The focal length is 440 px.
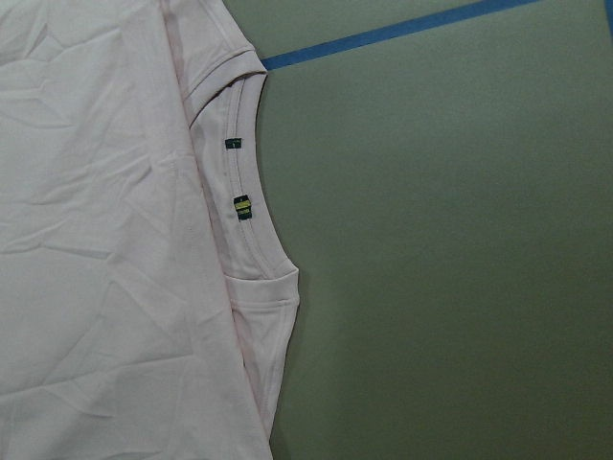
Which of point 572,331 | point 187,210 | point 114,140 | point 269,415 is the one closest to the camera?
point 572,331

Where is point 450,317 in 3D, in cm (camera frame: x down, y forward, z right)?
(5.9, 29.3, 9.5)

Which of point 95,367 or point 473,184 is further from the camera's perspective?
point 95,367

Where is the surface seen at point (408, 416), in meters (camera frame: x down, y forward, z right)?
(0.125, 0.295, 0.067)

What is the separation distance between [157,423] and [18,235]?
201 mm

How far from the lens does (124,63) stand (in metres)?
0.367

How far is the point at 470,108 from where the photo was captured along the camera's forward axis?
0.980 ft

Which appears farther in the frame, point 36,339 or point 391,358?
point 36,339

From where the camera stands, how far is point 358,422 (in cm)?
30.3

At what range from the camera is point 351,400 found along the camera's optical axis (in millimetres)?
305

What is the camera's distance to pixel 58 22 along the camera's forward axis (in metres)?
0.389

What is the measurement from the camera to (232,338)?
321mm

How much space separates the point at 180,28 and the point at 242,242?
182 millimetres

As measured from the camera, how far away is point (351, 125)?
1.043 ft

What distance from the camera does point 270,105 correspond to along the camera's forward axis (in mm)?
334

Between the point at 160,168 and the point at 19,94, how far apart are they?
16.3 centimetres

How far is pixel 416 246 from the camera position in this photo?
0.301m

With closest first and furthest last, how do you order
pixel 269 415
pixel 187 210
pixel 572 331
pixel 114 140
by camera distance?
pixel 572 331
pixel 269 415
pixel 187 210
pixel 114 140

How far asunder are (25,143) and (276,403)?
1.011 ft

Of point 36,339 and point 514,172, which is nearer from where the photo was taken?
point 514,172

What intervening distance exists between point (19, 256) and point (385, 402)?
32.3 cm

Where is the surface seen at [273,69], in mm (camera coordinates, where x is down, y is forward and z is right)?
(-121, 336, -26)

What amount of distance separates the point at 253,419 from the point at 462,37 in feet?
0.994
